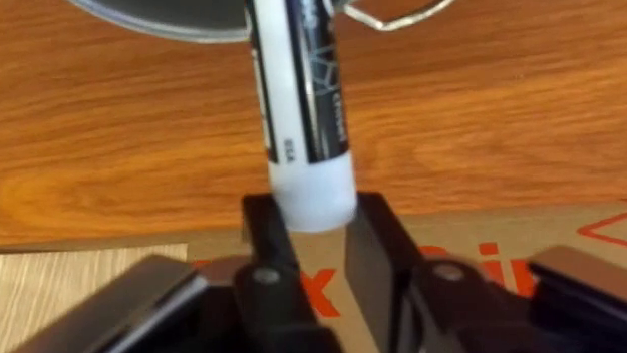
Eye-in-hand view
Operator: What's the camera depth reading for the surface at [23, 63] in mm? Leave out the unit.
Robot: 265
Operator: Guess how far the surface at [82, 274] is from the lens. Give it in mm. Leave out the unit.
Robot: 342
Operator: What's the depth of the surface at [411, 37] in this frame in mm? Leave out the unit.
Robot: 260
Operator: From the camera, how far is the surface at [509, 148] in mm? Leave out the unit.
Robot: 303
